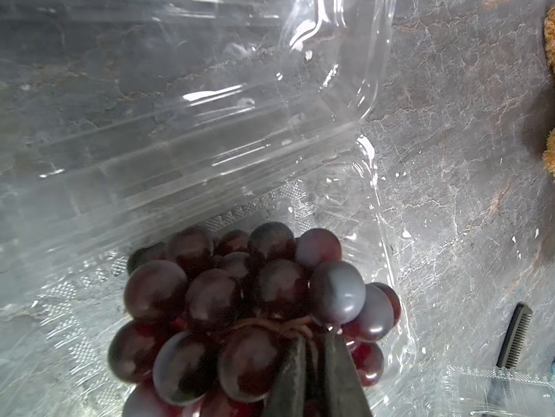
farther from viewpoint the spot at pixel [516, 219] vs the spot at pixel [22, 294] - The spot at pixel [516, 219].
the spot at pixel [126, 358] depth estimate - 11.3 centimeters.
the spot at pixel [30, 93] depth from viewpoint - 13.3 centimeters.
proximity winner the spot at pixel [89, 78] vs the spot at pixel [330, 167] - The spot at pixel [89, 78].
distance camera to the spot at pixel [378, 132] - 19.8 centimeters.
